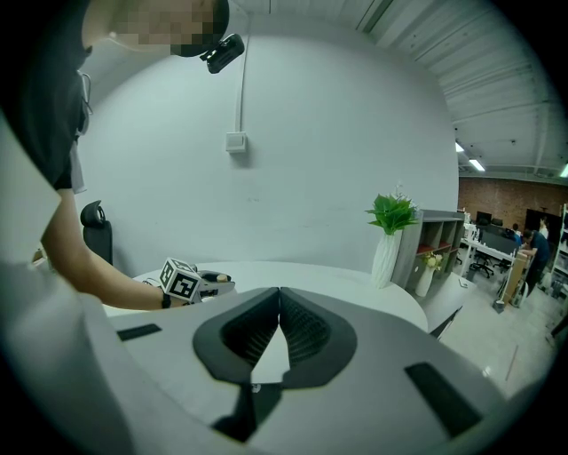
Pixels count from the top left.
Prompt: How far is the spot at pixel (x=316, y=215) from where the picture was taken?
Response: I'd estimate 650 millimetres.

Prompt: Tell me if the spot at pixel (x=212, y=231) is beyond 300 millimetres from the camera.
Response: Yes

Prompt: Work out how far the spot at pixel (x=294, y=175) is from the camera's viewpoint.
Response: 603 millimetres, roughly.

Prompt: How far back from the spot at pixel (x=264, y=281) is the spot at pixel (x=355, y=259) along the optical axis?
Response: 217 millimetres more distance.

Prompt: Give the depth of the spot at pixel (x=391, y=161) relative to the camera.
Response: 615 millimetres from the camera.

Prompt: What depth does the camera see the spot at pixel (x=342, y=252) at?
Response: Depth: 705 millimetres.

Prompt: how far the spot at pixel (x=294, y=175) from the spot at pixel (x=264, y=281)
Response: Straight line: 481 millimetres.

